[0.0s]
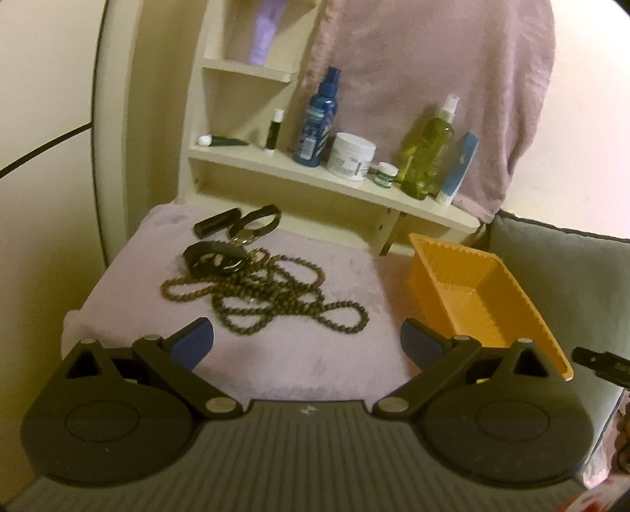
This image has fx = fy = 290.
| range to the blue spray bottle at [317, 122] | 369 mm. |
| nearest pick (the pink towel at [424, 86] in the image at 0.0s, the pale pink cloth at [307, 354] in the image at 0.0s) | The pale pink cloth. |
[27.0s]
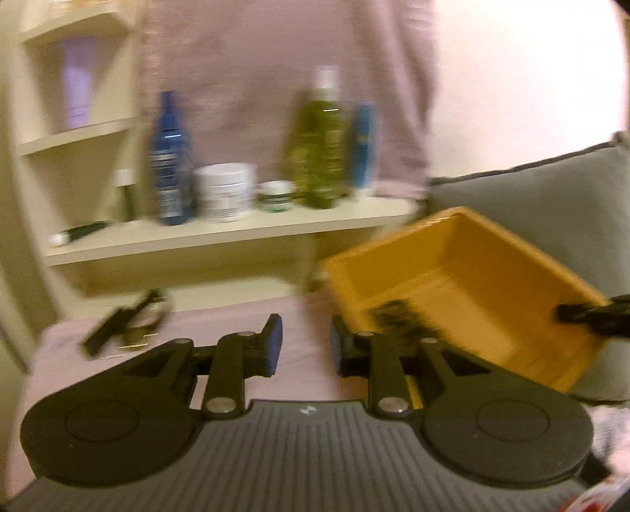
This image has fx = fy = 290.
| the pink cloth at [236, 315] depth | 316 mm. |
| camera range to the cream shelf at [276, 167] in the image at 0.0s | 381 mm. |
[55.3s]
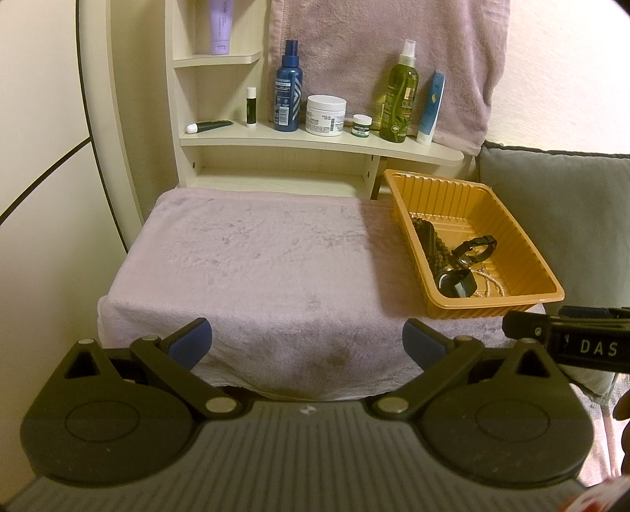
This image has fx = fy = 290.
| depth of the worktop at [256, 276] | 332 mm. |
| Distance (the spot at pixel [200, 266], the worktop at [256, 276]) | 70 mm. |
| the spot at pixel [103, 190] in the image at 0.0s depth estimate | 445 mm. |
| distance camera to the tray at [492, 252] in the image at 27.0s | 290 mm. |
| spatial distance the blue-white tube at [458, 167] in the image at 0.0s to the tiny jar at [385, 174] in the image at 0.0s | 130 mm. |
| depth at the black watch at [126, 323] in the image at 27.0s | 249 mm. |
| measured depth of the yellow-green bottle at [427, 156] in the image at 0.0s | 394 mm. |
